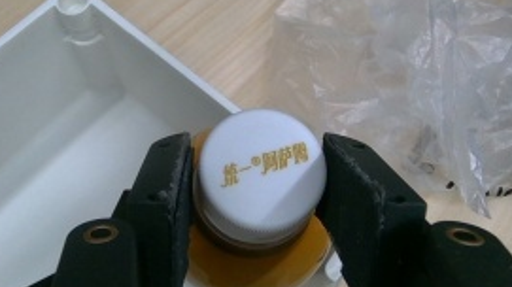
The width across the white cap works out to three centimetres.
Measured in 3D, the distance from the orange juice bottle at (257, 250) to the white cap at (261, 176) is two centimetres.
